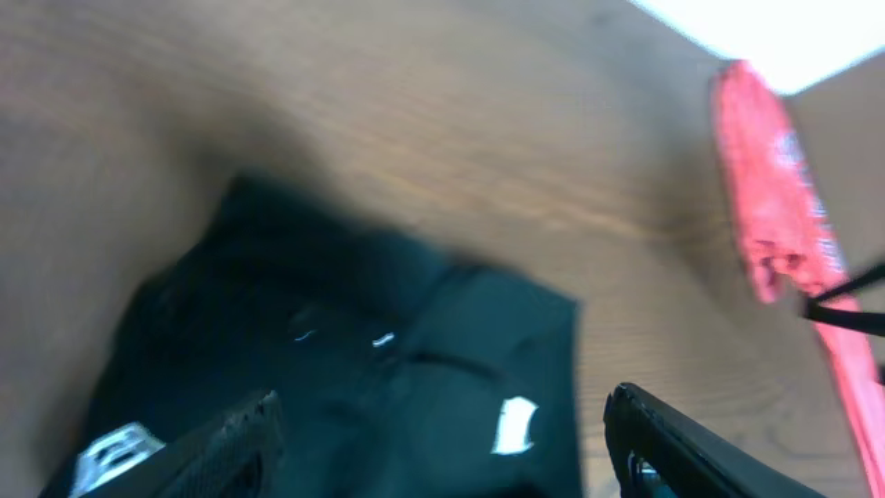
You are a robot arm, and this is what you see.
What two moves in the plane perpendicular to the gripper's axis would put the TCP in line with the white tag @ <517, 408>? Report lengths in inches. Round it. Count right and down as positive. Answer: [2, 5]
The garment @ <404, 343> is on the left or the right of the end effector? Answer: left
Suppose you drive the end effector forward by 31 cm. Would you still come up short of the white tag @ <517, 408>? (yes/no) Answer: no
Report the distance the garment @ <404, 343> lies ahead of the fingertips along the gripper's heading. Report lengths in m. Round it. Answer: 0.13
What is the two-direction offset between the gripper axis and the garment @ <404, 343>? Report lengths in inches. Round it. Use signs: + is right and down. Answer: [-1, 3]
